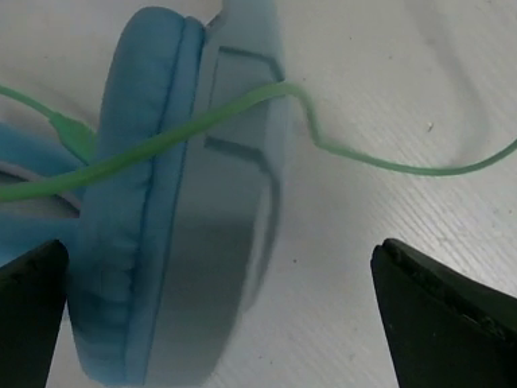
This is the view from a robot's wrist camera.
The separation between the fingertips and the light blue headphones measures 3 cm.
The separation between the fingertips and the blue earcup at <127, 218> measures 3 cm.
